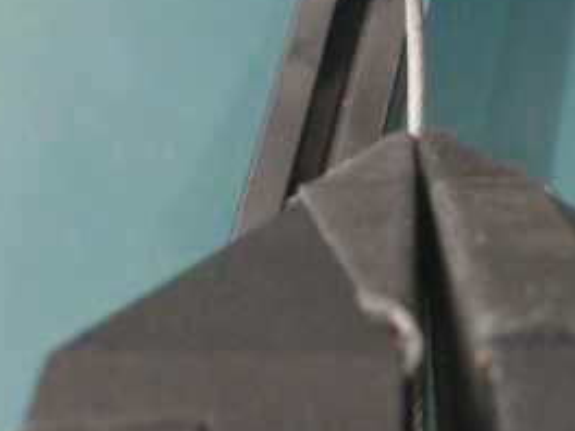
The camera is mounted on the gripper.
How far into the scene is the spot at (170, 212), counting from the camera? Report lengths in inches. About 10.2 inches
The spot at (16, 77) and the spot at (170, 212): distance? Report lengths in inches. About 1.7 inches
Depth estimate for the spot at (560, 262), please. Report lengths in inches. About 4.0 inches
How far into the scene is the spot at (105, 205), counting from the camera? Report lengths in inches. About 10.3 inches
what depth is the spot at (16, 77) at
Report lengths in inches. About 10.9 inches
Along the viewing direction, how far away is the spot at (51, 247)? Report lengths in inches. About 10.2 inches
